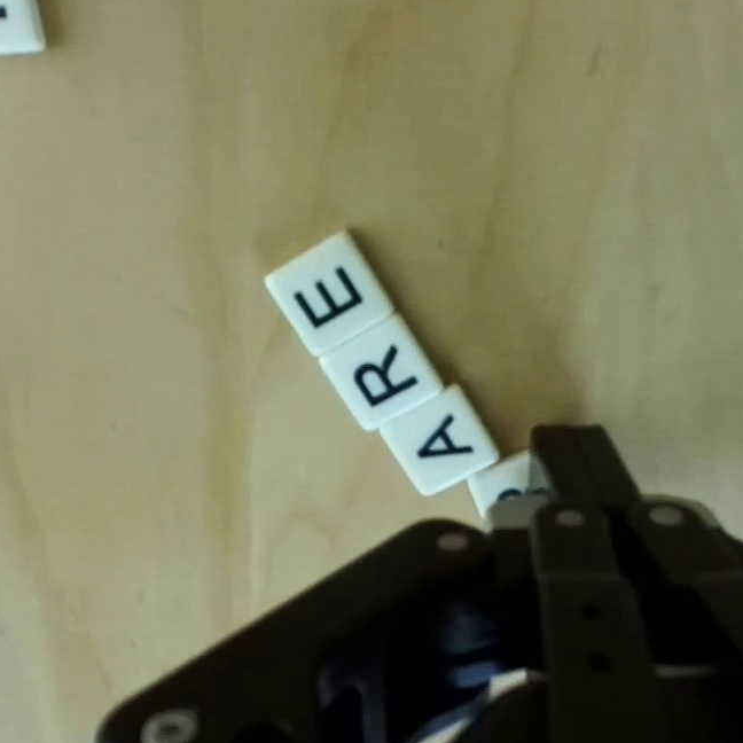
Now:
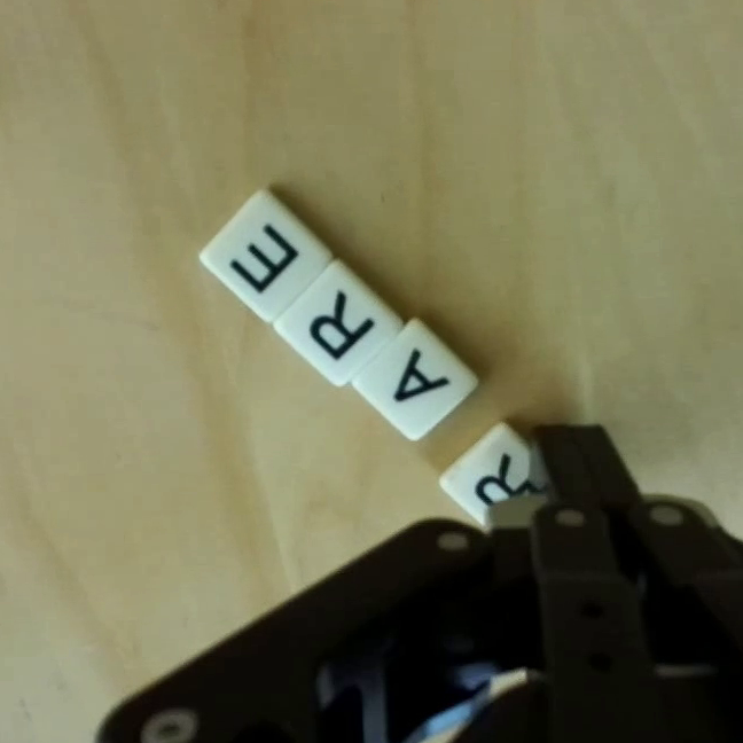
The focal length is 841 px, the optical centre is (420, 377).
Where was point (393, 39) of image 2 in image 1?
[491, 101]
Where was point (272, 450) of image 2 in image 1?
[268, 456]
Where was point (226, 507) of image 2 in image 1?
[209, 499]
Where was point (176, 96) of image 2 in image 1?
[263, 100]
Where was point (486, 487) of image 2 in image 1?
hidden
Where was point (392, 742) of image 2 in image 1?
on the gripper
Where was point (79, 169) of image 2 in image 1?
[147, 144]
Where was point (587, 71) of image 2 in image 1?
[666, 179]
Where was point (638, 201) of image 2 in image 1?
[679, 309]
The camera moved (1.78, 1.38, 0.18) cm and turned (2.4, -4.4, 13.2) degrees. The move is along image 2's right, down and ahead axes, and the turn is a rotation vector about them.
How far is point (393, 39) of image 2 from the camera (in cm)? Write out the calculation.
Same point in image 1: (491, 101)
Lens distortion: small
With the camera's turn undone = (491, 101) rotated by (-2.4, 4.4, -13.2) degrees = (494, 121)
Disparity in x = 494 - 393 = 101 px
Pixels from centre = 494 - 420 = 74 px
Depth = (focal length * move right - pixels from centre * move ahead) / disparity = (841 * 1.78 - 74 * 0.18) / 101 = (1496.98 - 13.32) / 101 = 1483.66 / 101 = 14.7 cm
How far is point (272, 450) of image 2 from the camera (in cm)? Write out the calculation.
Same point in image 1: (268, 456)
Lens distortion: small
With the camera's turn undone = (268, 456) rotated by (-2.4, 4.4, -13.2) degrees = (359, 516)
Disparity in x = 359 - 272 = 87 px
Pixels from centre = 359 - 420 = -61 px
Depth = (focal length * move right - pixels from centre * move ahead) / disparity = (841 * 1.78 - (-61) * 0.18) / 87 = (1496.98 - (-10.98)) / 87 = 1507.96 / 87 = 17.3 cm
